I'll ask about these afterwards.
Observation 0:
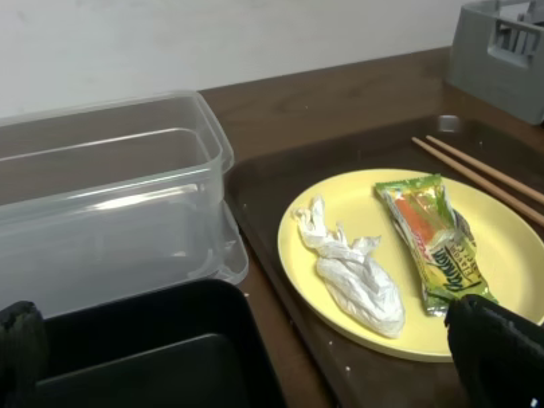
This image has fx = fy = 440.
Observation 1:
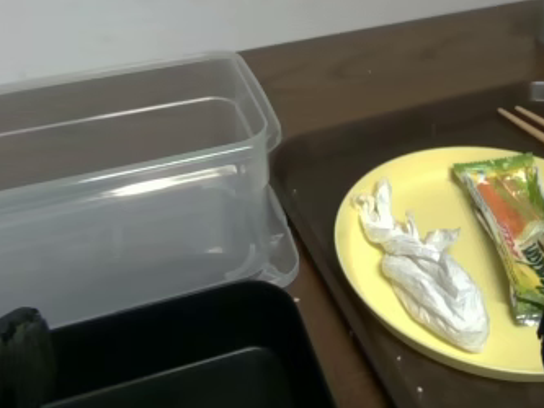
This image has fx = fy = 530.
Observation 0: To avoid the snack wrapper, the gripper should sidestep left.
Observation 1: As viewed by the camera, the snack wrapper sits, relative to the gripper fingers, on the right.
